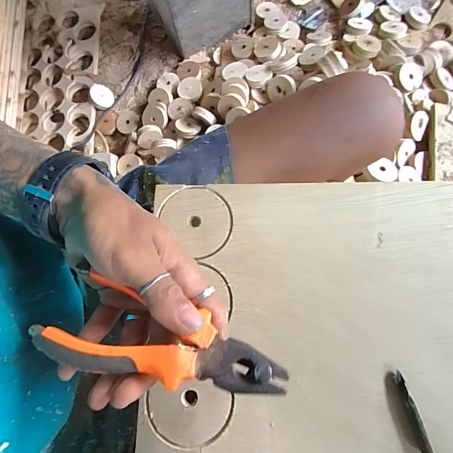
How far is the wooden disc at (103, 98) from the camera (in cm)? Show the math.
Opposite edges: (101, 84), (101, 110)
Real size across the line of sight ≈ 7.0 cm
Size in the image = 110 - 84 = 26 px
Focal length ≈ 310 px
Depth = focal length * real size / size in the image = 310 * 7.0 / 26 = 83.5 cm
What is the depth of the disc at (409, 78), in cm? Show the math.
Opposite edges: (409, 61), (409, 92)
Real size across the line of sight ≈ 7.0 cm
Size in the image = 92 - 61 = 31 px
Depth = focal length * real size / size in the image = 310 * 7.0 / 31 = 70.0 cm
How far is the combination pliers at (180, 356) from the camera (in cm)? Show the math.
Opposite edges: (30, 328), (285, 394)
Real size across the line of sight ≈ 15.9 cm
Size in the image = sqrt((285 - 30)^2 + (394 - 328)^2) = 263 px
Depth = focal length * real size / size in the image = 310 * 15.9 / 263 = 18.7 cm
